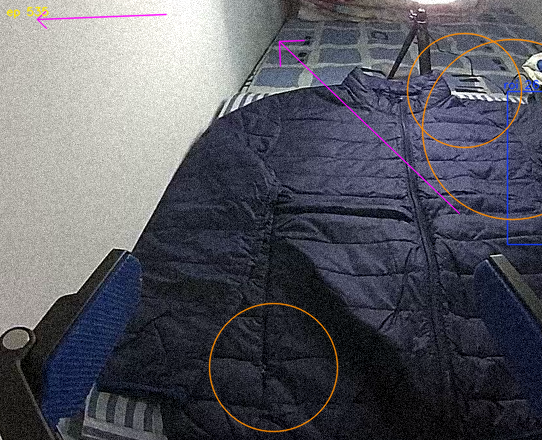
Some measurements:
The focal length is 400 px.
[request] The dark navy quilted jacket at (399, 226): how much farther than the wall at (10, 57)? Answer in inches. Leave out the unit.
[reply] 8.8
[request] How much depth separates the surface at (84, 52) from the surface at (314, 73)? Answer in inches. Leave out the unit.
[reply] 22.0
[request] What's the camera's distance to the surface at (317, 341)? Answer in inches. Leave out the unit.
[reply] 16.9
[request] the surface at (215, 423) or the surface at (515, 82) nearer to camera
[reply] surface at (215, 423)
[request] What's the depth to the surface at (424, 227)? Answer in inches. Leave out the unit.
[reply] 20.1
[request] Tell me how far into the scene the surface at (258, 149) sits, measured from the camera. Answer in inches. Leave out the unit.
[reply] 27.0
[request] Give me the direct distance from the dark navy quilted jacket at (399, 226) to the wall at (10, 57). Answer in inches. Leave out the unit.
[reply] 19.8
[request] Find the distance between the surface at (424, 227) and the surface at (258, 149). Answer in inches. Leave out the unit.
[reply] 12.5
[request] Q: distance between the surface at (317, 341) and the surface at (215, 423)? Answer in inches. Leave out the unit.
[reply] 5.7
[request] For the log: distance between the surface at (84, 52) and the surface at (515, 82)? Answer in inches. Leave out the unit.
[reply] 40.0
